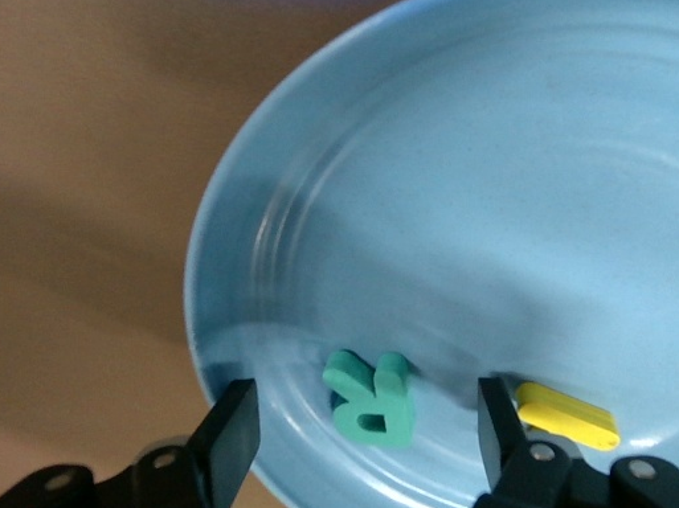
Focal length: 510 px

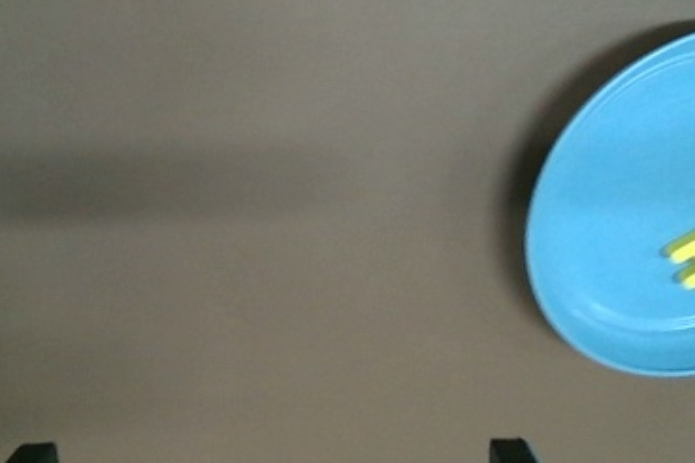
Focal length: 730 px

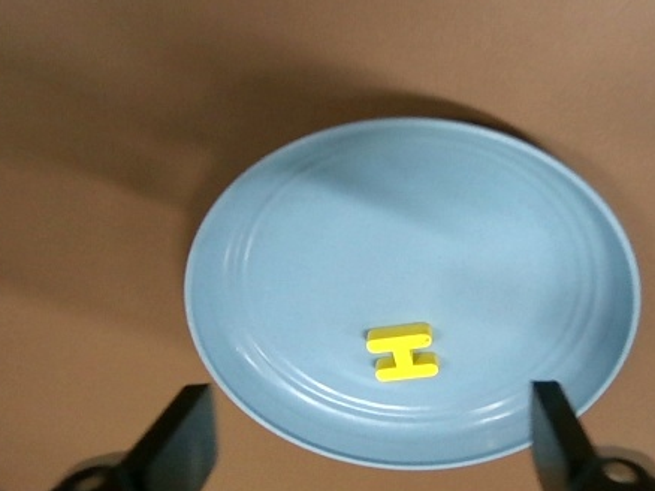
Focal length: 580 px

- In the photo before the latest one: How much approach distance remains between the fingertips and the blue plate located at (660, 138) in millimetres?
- 209 mm.
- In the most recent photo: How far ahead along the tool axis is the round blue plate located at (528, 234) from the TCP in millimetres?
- 89 mm.
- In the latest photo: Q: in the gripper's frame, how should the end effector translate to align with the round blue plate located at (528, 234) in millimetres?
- 62 mm right and 27 mm up.
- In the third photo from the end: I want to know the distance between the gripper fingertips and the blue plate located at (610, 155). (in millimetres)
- 104 mm.
